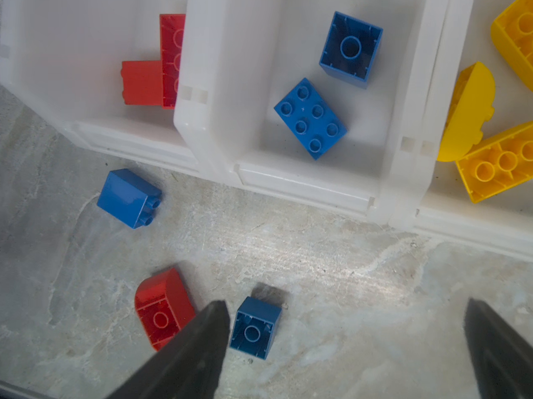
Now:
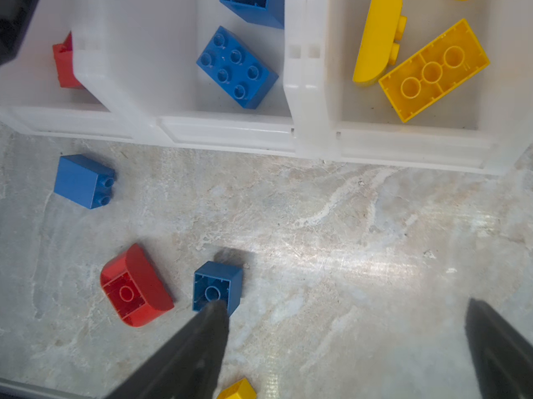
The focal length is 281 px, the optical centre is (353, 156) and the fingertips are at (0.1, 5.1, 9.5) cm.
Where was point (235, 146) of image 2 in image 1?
[304, 198]
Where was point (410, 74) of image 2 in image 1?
[486, 159]
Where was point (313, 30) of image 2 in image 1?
[430, 129]
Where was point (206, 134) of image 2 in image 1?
[280, 185]
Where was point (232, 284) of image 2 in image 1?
[274, 327]
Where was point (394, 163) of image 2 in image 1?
[459, 241]
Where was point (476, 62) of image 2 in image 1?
out of view
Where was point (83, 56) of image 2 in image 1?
[187, 106]
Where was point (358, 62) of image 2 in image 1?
[442, 142]
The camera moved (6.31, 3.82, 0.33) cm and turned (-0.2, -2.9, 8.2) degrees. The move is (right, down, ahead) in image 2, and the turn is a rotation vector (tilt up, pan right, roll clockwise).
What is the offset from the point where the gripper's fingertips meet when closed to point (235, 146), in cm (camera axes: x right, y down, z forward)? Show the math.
Match in image 1: (304, 198)
Lens distortion: small
Without the rotation = (304, 198) rotated by (0.2, 2.9, -8.2) degrees = (325, 202)
Parallax in x = 325 − 235 = 90 px
Pixels from centre = 325 − 353 = -28 px
Depth = (focal length × move right − pixels from centre × move ahead) / parallax = (281 × 6.31 − (-28) × 0.33) / 90 = (1773.11 − (-9.24)) / 90 = 1782.35 / 90 = 19.8 cm
Right of the camera = (x − centre x) × depth / focal length = (235 − 353) × 19.8 / 281 = -8.3 cm
Down from the camera = (y − centre y) × depth / focal length = (146 − 156) × 19.8 / 281 = -0.7 cm
Offset = (right, down, depth) − fingertips = (-8.3, -0.7, 19.8) − (0.1, 5.1, 9.5) = (-8.4, -5.8, 10.3) cm
Between the fingers? no
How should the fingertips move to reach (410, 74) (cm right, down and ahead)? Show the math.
Match in image 1: (486, 159)
Lens distortion: small
Without the rotation = (486, 159) rotated by (0.2, 2.9, -8.2) degrees = (503, 138)
Parallax in x = 503 − 410 = 93 px
Pixels from centre = 503 − 353 = 150 px
Depth = (focal length × move right − pixels from centre × move ahead) / parallax = (281 × 6.31 − 150 × 0.33) / 93 = (1773.11 − 49.5) / 93 = 1723.61 / 93 = 18.5 cm
Right of the camera ≈ 3.7 cm
Down from the camera ≈ -5.1 cm
Offset = (right, down, depth) − fingertips = (3.7, -5.1, 18.5) − (0.1, 5.1, 9.5) = (3.6, -10.2, 9.0) cm
Between the fingers? no
